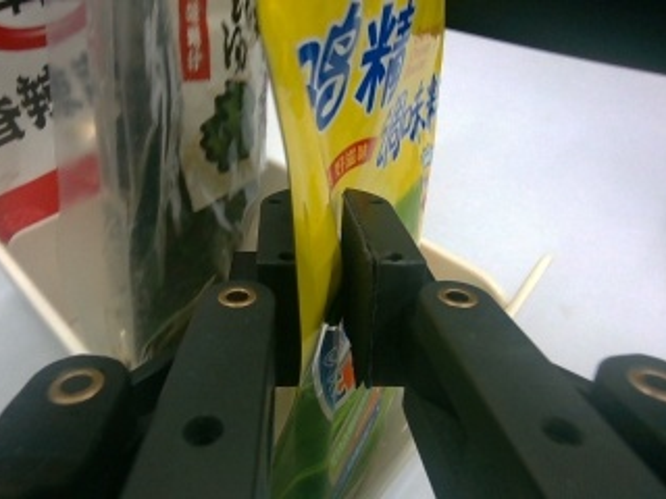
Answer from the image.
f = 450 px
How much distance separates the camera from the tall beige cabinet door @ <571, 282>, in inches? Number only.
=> Not visible
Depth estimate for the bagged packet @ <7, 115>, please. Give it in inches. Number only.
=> 8
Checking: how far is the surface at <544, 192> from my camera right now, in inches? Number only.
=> 14
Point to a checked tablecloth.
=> Checked tablecloth not found
